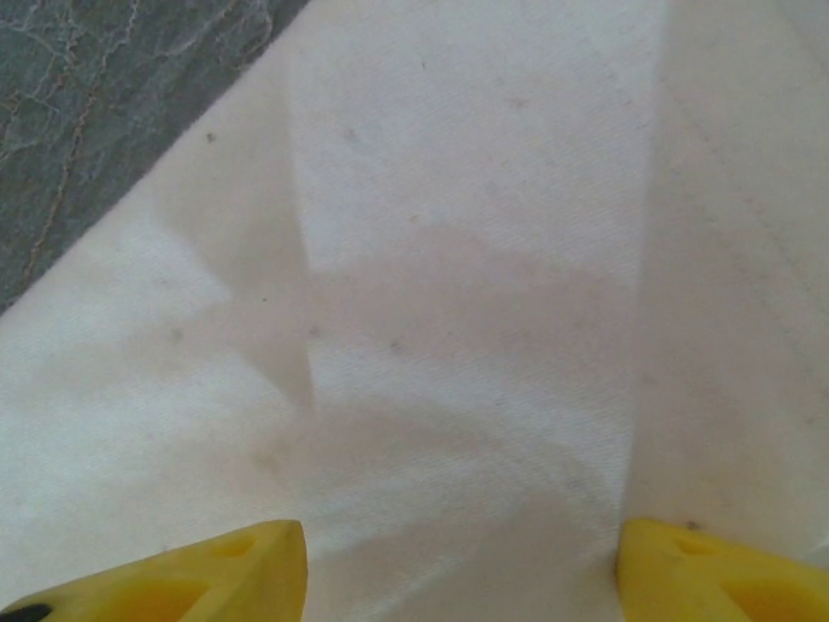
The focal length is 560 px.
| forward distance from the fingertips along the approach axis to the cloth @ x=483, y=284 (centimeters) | 2 |
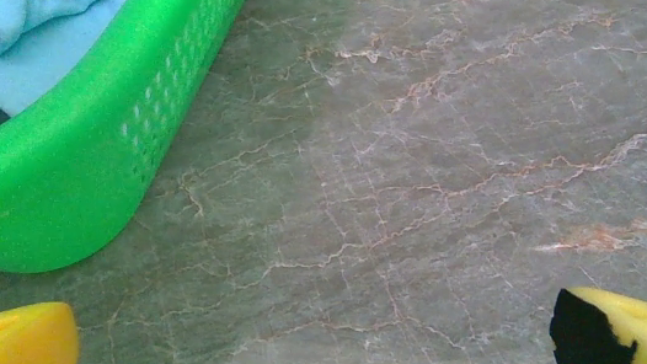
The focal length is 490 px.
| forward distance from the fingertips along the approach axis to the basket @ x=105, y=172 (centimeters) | 6 |
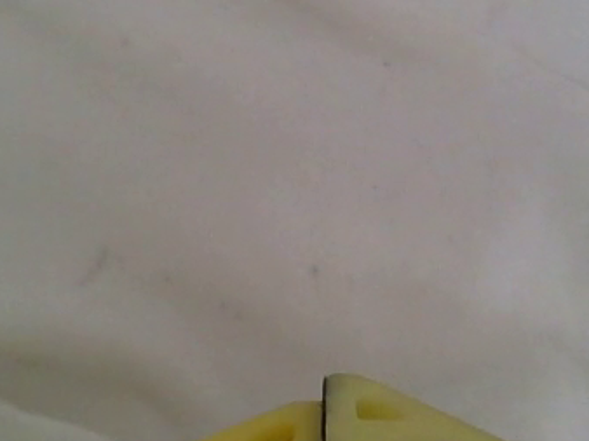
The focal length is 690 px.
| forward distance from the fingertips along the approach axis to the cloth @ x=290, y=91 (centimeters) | 5 |
